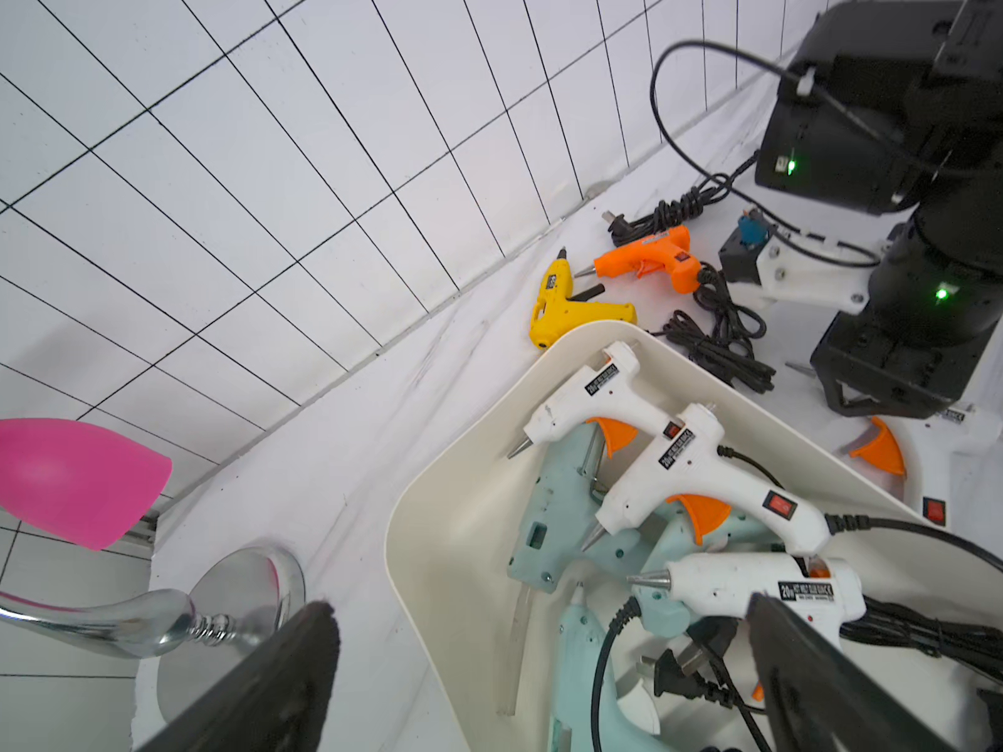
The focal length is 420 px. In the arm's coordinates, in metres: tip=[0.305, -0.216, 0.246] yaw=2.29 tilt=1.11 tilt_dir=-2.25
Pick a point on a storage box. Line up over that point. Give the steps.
Storage box: at (462, 469)
Going straight down, the gripper lands at: (643, 664)
Offset right in the picture ≈ -0.120 m
Offset up in the picture ≈ 0.125 m
Picture right, in the arm's axes = (cos(yaw), sin(yaw)) = (cos(2.29), sin(2.29)) = (-0.659, 0.752)
Picture up, in the arm's axes = (-sin(yaw), cos(yaw)) = (-0.752, -0.659)
Move = offset right × picture right + offset up × picture up = -0.120 × (-0.659, 0.752) + 0.125 × (-0.752, -0.659) = (-0.015, -0.173) m
Goal = tip + move = (0.305, -0.216) + (-0.015, -0.173) = (0.290, -0.389) m
Distance to move = √((-0.015)² + (-0.173)²) = 0.174 m
Lined up already (within 0.02 m)? 0.174 ≥ 0.02, so no
